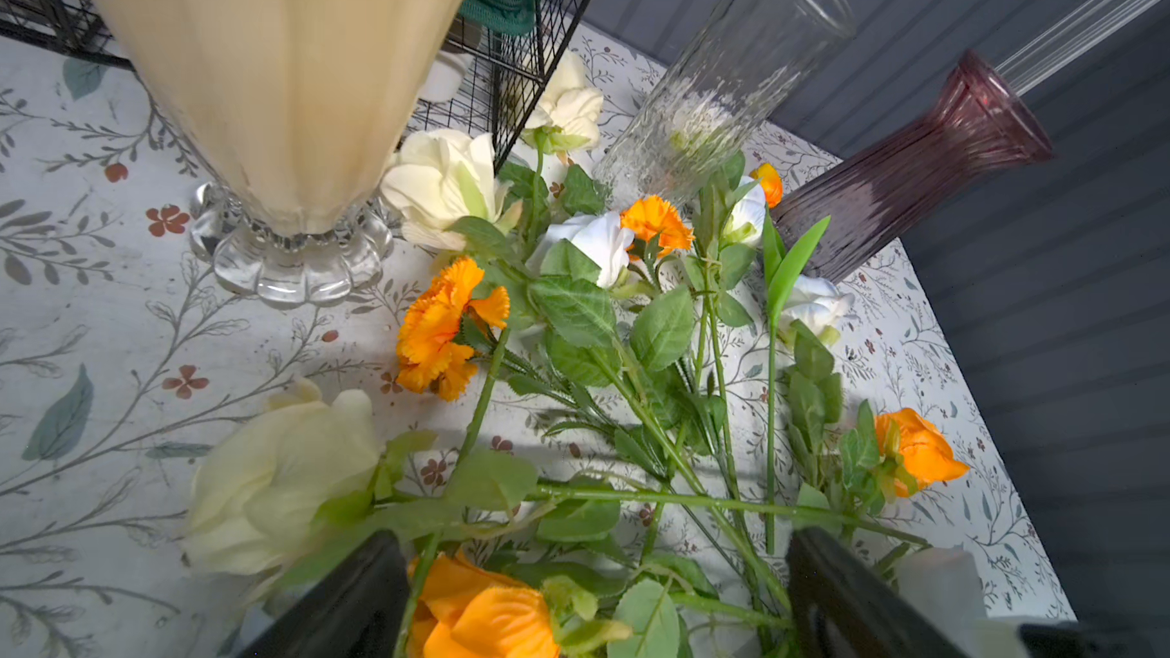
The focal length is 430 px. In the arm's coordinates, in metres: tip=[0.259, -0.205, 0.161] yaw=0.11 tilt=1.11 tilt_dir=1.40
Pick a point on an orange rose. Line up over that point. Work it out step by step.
Orange rose: pixel (482, 628)
Going straight down, the gripper lands at: (465, 571)
Gap right in the picture ≈ 0.005 m
Gap up in the picture ≈ -0.017 m
Picture right, in the arm's axes = (cos(yaw), sin(yaw)) = (cos(0.11), sin(0.11)) = (0.994, 0.110)
Picture up, in the arm's axes = (-sin(yaw), cos(yaw)) = (-0.110, 0.994)
Move = gap right × picture right + gap up × picture up = 0.005 × (0.994, 0.110) + (-0.017) × (-0.110, 0.994) = (0.007, -0.016) m
Goal = tip + move = (0.259, -0.205) + (0.007, -0.016) = (0.266, -0.221) m
Distance to move = √(0.007² + (-0.016)²) = 0.017 m
Lined up to begin with (within 0.02 m)? 0.017 < 0.02, so yes
